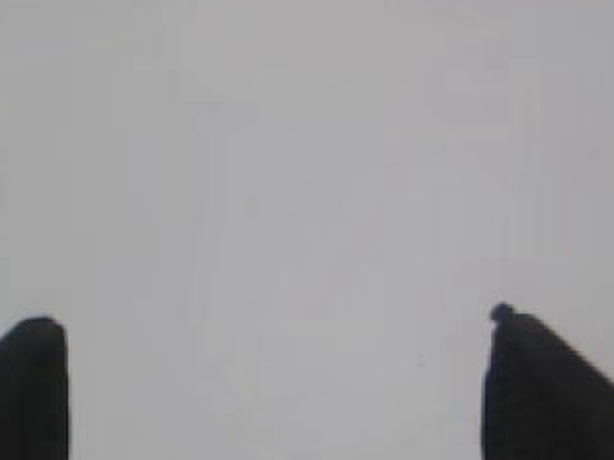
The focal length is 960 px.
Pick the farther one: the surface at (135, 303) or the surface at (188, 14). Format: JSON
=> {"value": "surface at (188, 14)"}
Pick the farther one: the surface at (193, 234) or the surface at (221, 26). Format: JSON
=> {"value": "surface at (221, 26)"}
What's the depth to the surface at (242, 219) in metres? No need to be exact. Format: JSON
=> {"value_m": 0.46}
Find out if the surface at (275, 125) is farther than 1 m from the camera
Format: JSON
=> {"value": false}
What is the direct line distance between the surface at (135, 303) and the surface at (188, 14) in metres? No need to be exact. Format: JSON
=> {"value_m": 0.19}
